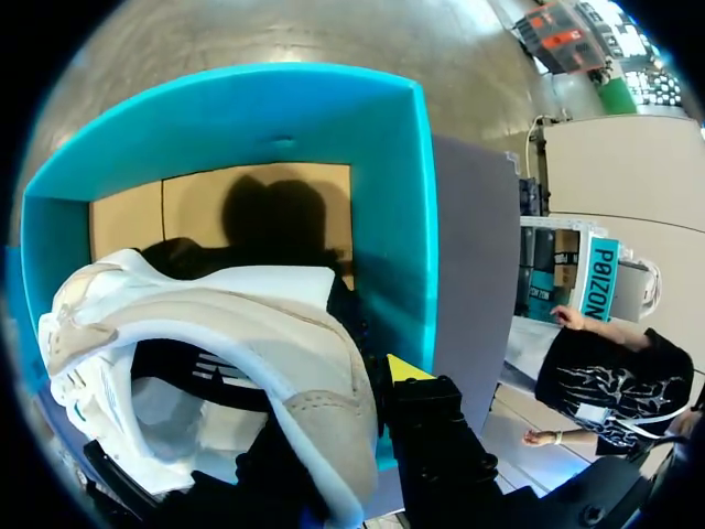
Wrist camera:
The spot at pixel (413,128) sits 4.5 inches from the camera.
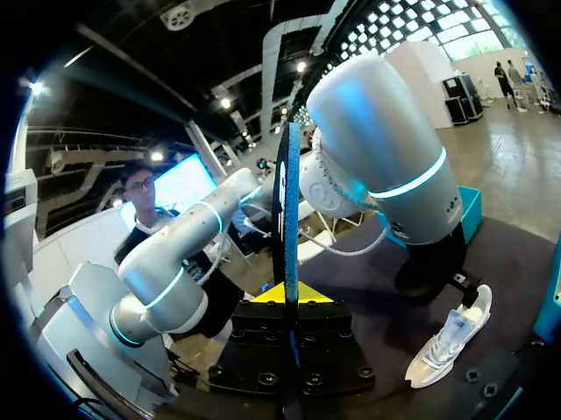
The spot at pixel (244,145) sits 274.0 inches from the camera.
